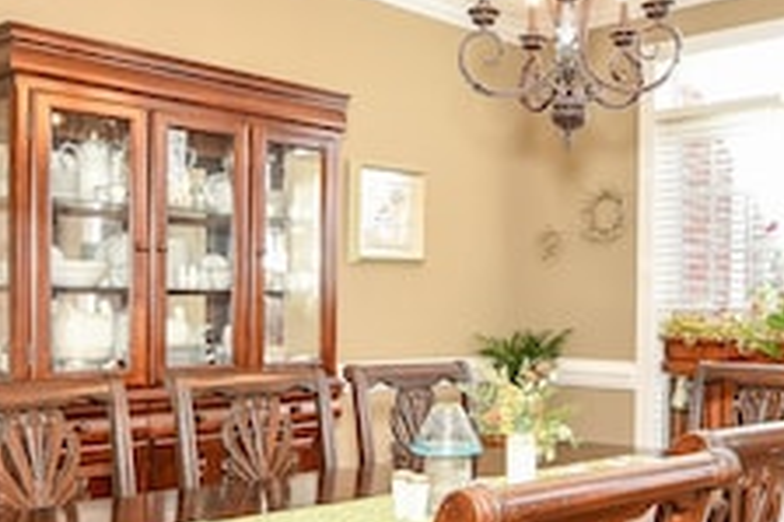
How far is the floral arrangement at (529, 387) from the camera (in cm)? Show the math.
Opposite edges: (541, 329), (541, 461)
Real span ≈ 32.6 cm
Span in the image = 461 - 329 = 132 px
Focal length ≈ 990 px
Depth = focal length × real span / span in the image = 990 × 32.6 / 132 = 244.5 cm
